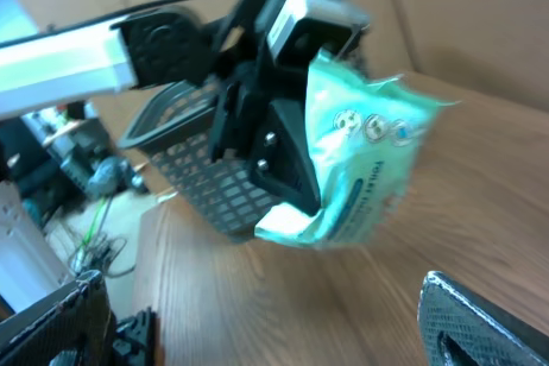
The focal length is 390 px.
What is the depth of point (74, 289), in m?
0.081
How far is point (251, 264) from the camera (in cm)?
66.3
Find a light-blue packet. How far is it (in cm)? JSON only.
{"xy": [368, 120], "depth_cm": 17.8}
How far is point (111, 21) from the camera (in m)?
0.309
